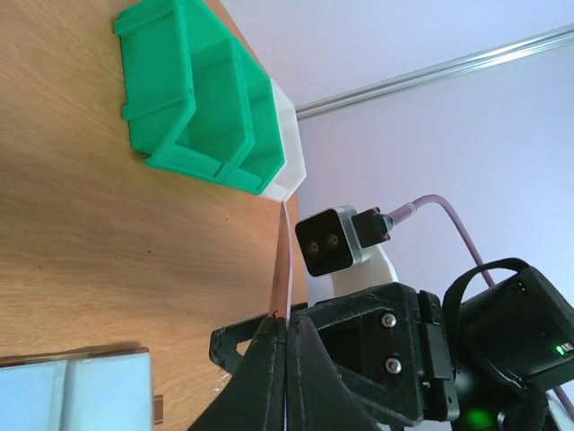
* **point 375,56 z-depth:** 79 centimeters
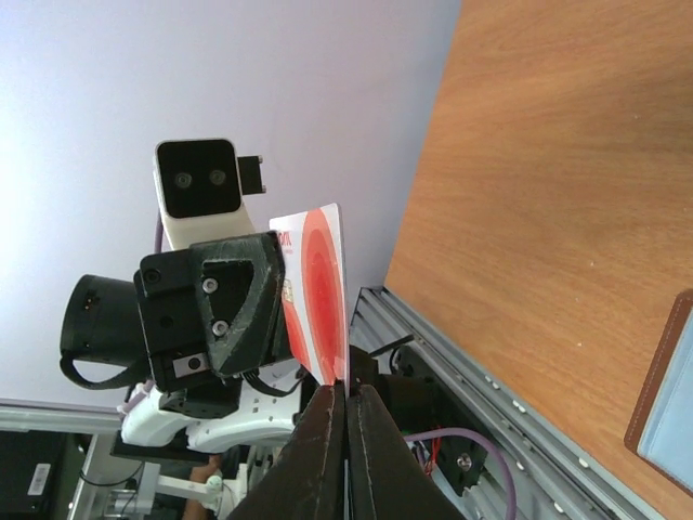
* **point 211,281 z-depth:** 20 centimeters
